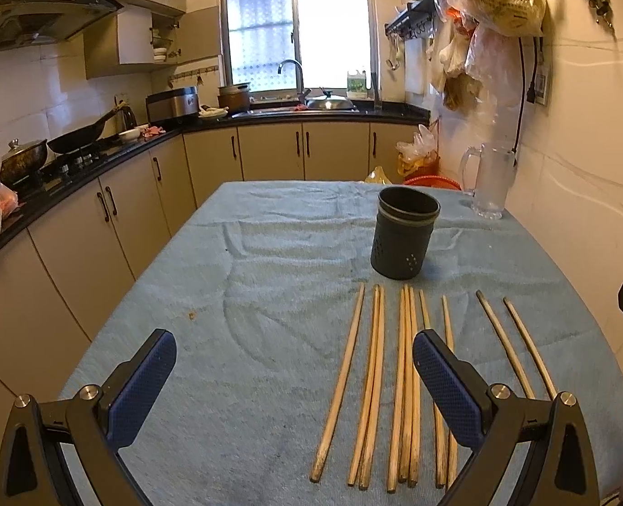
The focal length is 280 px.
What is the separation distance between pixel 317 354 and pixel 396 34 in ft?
6.519

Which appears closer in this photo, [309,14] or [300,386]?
[300,386]

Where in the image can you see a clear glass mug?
[490,182]

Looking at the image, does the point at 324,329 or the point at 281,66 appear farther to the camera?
the point at 281,66

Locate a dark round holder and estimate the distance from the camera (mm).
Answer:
[404,232], 315 mm

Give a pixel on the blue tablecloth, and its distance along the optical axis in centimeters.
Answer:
(225, 275), 36.3 centimeters

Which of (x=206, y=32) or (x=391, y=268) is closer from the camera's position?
(x=391, y=268)

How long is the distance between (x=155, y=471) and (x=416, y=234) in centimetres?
35.8

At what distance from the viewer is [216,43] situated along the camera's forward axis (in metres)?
1.519

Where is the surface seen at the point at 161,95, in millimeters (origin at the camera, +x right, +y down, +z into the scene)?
(-860, -918, 1260)

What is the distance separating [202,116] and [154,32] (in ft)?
2.955

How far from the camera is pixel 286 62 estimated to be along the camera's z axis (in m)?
1.571

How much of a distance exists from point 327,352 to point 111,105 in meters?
1.987

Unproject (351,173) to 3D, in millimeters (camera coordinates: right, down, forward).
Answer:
(230, -447, 1519)

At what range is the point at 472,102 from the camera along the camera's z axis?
81.3cm

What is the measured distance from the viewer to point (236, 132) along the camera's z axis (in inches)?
55.65

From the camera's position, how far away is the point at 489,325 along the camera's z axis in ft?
0.909

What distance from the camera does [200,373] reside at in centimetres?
23.6

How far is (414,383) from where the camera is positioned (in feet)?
0.740

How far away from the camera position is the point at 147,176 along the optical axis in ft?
3.749
